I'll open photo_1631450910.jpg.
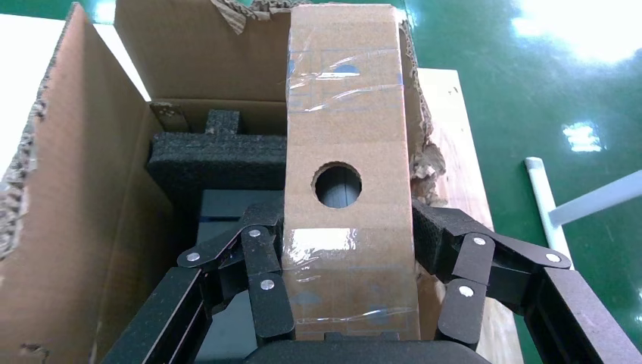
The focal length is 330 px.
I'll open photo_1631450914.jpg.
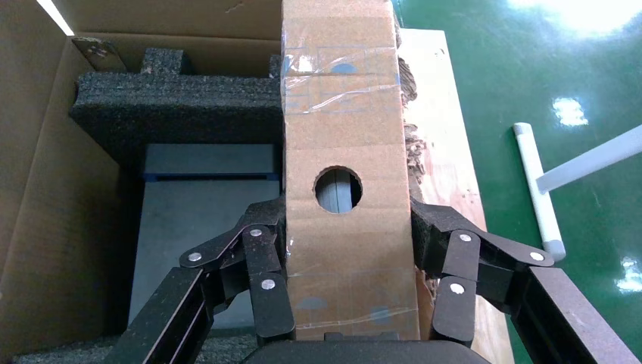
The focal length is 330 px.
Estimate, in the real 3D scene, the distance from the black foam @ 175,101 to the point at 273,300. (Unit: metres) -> 0.301
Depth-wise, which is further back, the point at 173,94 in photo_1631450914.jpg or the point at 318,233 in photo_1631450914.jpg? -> point at 173,94 in photo_1631450914.jpg
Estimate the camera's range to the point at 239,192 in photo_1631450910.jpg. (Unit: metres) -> 0.447
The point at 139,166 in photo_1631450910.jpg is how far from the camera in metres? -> 0.373
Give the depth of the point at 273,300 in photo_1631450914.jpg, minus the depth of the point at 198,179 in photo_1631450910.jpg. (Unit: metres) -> -0.329
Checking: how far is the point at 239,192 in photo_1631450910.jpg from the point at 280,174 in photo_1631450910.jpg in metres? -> 0.071
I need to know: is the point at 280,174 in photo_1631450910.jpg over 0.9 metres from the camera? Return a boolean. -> False
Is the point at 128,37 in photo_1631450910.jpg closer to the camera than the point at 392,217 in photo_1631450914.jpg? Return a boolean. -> False
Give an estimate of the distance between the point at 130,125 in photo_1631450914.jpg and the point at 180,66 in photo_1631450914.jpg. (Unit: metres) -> 0.081
